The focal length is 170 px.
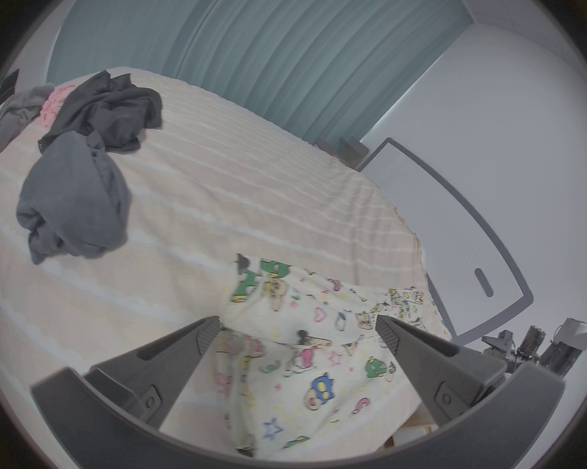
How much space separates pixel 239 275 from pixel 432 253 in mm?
1005

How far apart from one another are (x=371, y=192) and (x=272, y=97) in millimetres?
1092

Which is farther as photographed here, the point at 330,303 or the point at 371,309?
the point at 371,309

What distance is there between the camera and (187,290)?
0.163 meters

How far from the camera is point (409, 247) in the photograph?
1.939ft

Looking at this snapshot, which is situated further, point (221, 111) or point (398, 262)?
point (221, 111)

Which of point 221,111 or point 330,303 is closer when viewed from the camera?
point 330,303

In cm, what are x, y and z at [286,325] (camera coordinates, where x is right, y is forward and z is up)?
(-0.8, 17.0, -10.1)

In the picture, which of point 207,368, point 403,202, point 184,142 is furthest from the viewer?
point 403,202

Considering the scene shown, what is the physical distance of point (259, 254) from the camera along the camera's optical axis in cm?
25.6

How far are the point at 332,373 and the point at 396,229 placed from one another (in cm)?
61.6

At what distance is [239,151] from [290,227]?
11.31 inches

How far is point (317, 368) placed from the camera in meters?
0.170

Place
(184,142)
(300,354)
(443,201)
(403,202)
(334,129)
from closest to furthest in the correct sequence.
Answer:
(300,354) < (184,142) < (443,201) < (403,202) < (334,129)

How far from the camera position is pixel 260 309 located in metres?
0.163

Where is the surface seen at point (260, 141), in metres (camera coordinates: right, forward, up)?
(-0.134, 0.601, 0.371)

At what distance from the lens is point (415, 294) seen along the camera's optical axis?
1.366 feet

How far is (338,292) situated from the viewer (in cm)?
26.6

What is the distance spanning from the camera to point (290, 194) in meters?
0.442

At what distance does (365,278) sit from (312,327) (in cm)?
25.5

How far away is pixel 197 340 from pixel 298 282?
19.4 cm

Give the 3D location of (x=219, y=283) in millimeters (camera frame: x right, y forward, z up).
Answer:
(-91, 192, -60)

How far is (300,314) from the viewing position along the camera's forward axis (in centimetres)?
18.8
